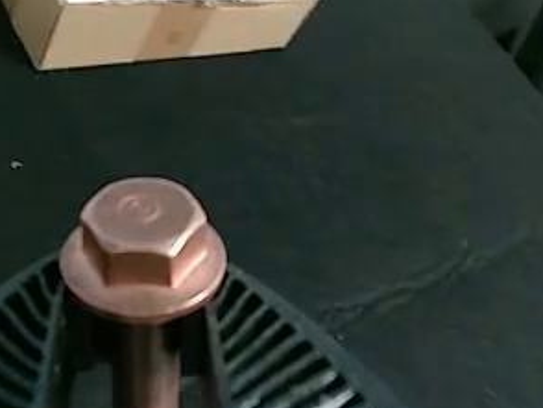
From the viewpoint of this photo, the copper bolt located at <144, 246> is 103 millimeters away.
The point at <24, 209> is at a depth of 379 millimeters.
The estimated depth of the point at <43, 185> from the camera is 391 millimeters.
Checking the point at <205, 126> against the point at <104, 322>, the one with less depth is the point at <104, 322>.
